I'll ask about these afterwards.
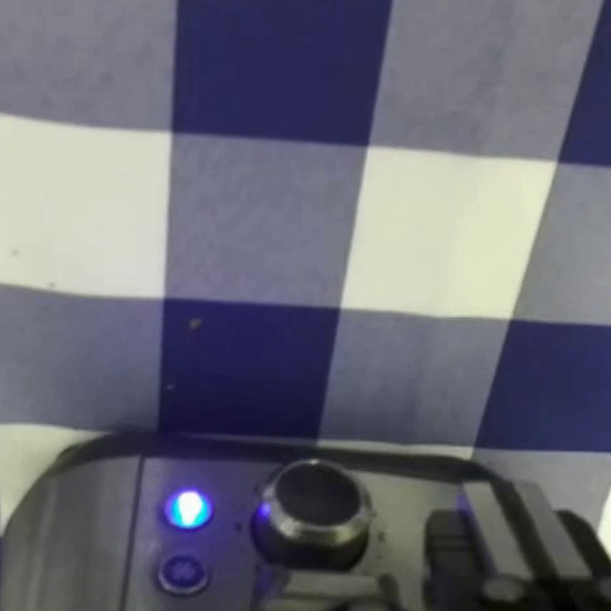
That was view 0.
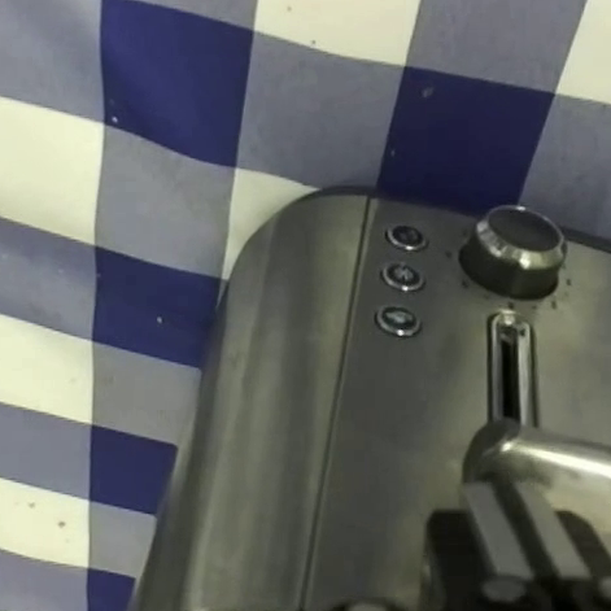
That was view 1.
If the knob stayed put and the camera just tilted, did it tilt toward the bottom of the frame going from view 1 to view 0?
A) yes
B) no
B) no
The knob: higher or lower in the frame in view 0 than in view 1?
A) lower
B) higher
A) lower
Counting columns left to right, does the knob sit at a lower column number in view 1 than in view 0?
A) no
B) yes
A) no
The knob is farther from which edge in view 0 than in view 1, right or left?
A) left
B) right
B) right
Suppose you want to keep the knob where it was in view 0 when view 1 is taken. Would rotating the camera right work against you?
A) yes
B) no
B) no
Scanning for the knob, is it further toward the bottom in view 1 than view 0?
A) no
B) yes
A) no
